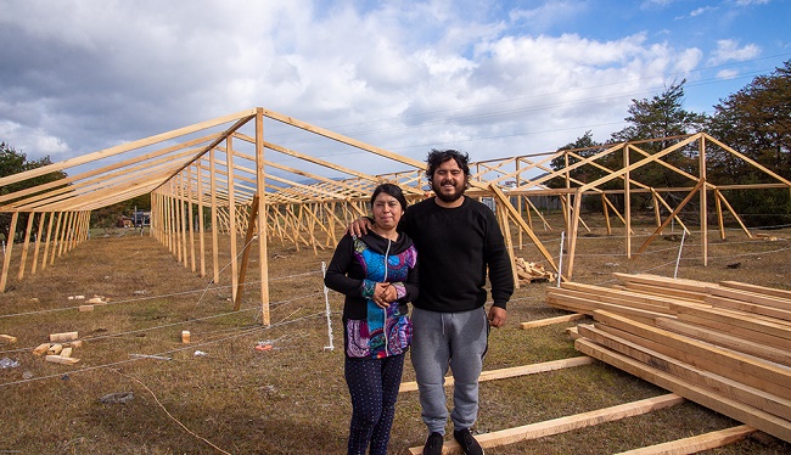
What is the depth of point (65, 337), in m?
6.699
